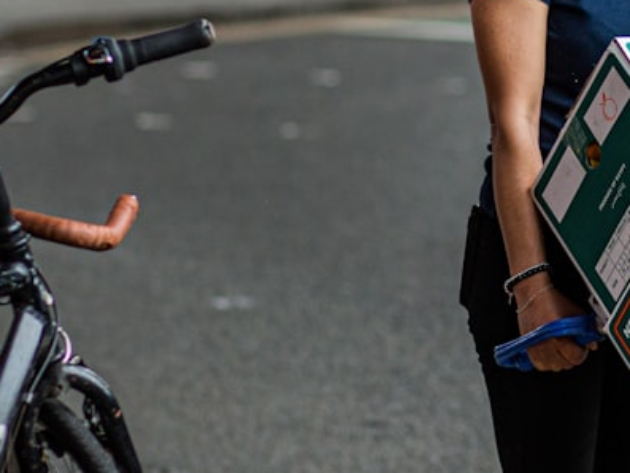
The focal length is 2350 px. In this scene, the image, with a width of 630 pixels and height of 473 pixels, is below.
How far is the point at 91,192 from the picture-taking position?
347 inches

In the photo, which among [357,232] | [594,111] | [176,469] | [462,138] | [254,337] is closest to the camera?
[594,111]

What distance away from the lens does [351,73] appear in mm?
12461

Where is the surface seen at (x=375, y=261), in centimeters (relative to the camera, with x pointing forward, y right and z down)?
(785, 20, 8)

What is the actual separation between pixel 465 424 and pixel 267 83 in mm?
6199

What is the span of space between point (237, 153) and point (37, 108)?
1500mm

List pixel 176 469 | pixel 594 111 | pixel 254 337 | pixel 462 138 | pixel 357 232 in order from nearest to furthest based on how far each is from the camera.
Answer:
pixel 594 111 < pixel 176 469 < pixel 254 337 < pixel 357 232 < pixel 462 138

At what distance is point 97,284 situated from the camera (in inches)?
294

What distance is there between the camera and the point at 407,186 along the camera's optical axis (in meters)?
9.25

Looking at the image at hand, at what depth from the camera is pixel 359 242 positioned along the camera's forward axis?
8.14 metres

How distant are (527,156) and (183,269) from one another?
433cm

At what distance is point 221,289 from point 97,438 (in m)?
4.12

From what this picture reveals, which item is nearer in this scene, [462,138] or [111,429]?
[111,429]

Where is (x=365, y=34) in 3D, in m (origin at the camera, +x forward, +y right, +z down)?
(14.28, 0.31, -1.23)

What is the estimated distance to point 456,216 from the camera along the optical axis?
28.4 ft

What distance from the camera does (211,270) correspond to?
766cm

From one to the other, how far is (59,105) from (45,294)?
8.10 meters

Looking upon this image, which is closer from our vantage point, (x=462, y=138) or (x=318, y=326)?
(x=318, y=326)

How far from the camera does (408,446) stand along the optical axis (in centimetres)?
580

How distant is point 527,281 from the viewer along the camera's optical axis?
11.1ft

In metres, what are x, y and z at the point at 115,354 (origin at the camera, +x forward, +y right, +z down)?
(6.58, -0.56, 0.33)

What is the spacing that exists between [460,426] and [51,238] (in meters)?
3.04

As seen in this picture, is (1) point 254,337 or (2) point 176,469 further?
(1) point 254,337
